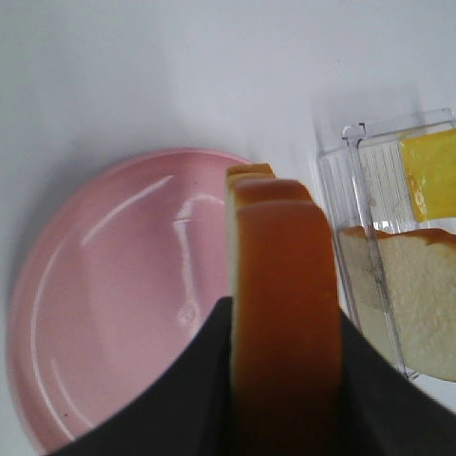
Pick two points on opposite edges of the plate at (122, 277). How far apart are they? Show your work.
True size ≈ 17.7 cm
Edge pixels: (16, 404), (228, 154)
Size in the image = √((228 - 16)² + (404 - 154)²) = 328 px
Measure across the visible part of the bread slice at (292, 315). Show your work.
True size ≈ 1.8 cm
Edge pixels: (232, 317), (339, 315)
Size in the image = √((339 - 232)² + (317 - 315)²) = 107 px
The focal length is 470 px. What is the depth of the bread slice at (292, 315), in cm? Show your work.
Depth = focal length · true size / size in the image = 470 · 1.8 / 107 = 7.9 cm
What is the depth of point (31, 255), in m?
0.24
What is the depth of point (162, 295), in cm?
29.7
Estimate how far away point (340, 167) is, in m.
0.40
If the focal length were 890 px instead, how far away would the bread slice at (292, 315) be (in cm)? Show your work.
Depth = focal length · true size / size in the image = 890 · 1.8 / 107 = 15.0 cm
